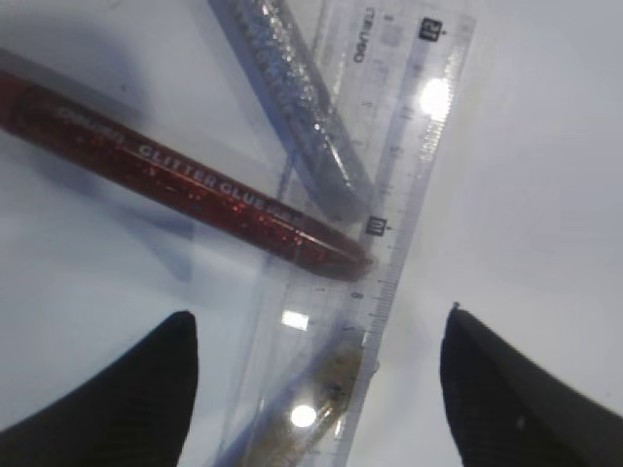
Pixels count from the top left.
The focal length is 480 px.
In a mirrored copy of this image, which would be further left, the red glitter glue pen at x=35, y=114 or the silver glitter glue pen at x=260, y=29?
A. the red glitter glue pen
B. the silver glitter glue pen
B
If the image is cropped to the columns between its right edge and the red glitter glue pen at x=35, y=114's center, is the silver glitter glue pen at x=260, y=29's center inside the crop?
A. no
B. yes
B
